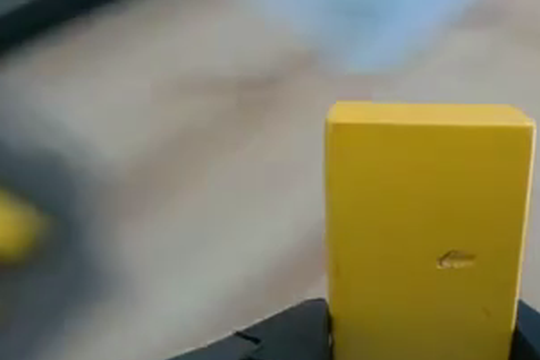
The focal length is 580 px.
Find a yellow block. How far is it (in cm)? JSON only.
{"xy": [428, 162], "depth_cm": 8.4}
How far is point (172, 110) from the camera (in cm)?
33.8
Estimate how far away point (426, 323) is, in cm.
9.3
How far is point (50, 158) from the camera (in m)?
0.314
